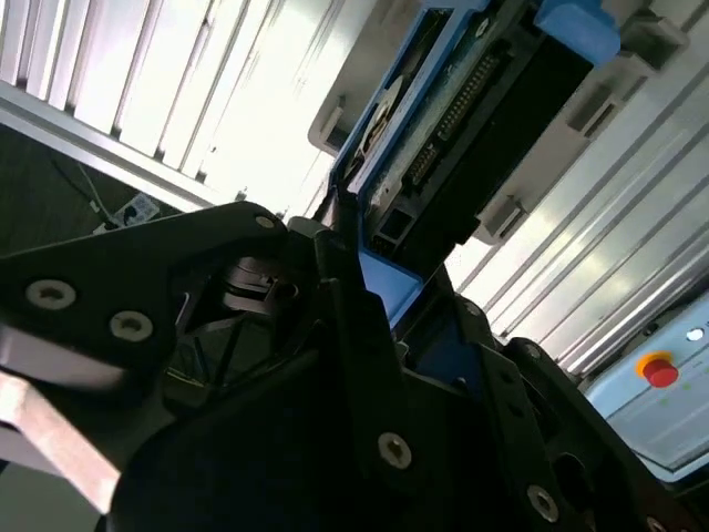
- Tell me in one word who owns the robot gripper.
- Unknown
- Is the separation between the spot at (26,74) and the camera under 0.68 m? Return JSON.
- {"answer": true}
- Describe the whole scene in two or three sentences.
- A black gripper with metal bolts fills the lower part of the view, close to a blue-framed item containing electronics. Behind it is a shiny, grooved metal surface with grey fixtures. A light-coloured panel with a red button on a yellow base is at the right.
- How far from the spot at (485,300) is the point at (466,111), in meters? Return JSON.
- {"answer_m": 0.383}
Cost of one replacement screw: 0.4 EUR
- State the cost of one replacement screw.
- 0.4 EUR
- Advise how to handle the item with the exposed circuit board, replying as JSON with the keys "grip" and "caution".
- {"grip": "hold it gently by its outer edges", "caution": "avoid touching or pressing on the exposed electronics"}
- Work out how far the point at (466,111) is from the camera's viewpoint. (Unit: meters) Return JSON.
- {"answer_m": 0.113}
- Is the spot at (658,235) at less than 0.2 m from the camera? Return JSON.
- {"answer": false}
